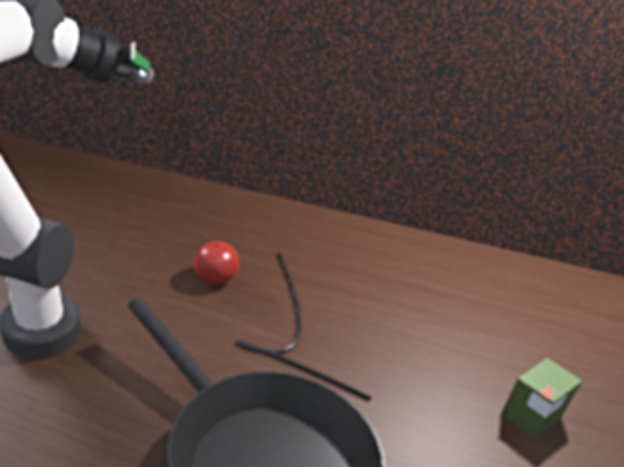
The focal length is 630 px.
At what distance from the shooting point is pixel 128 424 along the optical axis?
0.738m

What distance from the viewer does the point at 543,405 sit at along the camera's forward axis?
2.590ft

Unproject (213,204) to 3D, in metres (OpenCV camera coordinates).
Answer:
(-0.185, -0.055, 1.183)

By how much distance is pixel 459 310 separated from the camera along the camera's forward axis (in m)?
1.007

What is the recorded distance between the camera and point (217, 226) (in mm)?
1122

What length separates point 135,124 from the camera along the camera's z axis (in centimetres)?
123.0

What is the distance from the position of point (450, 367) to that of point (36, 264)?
0.567 m

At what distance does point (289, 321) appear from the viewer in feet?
3.070

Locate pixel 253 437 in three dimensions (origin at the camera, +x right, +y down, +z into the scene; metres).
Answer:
(-0.070, 0.246, 0.746)

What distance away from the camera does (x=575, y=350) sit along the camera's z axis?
96.4 cm

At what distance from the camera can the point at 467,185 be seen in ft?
3.672

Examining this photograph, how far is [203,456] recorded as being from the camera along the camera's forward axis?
0.712 meters

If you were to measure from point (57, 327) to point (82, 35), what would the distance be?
41.0 centimetres

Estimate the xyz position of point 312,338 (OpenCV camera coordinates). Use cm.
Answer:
(-0.1, 15.1, 91.1)
